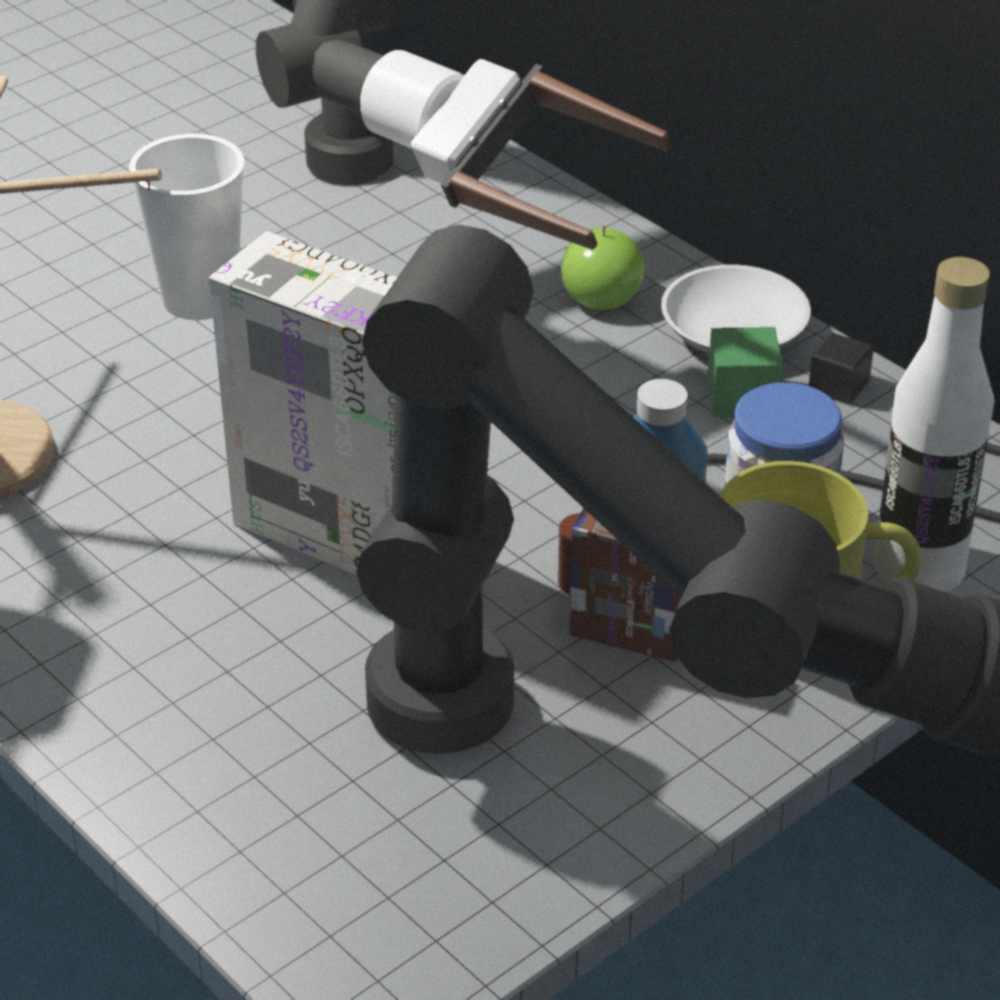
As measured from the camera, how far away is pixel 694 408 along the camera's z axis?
5.439 feet

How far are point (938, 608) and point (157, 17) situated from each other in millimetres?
1175

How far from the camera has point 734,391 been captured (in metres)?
1.634

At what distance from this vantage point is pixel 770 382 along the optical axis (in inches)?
64.16

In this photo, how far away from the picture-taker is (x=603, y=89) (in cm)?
225.0

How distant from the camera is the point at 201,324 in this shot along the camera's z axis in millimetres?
1738

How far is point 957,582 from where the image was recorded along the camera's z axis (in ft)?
4.955

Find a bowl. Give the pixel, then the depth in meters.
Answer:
[734,303], 1.748 meters

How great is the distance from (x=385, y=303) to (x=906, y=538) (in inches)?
16.10

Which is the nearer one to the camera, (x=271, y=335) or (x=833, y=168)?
(x=271, y=335)

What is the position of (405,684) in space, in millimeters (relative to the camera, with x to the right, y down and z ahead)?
(-56, 110, 1393)

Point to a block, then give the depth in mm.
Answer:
(841, 367), 1643 mm

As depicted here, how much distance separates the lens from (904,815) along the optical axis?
2390mm

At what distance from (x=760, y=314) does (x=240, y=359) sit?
455 millimetres

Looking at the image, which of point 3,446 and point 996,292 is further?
point 996,292

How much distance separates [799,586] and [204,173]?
0.556 m

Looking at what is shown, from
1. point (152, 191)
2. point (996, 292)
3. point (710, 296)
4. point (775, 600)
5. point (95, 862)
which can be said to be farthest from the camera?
point (996, 292)

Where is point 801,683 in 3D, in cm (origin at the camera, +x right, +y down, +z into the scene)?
(18.7, 11.4, 144.3)

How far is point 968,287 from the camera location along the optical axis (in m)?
1.370
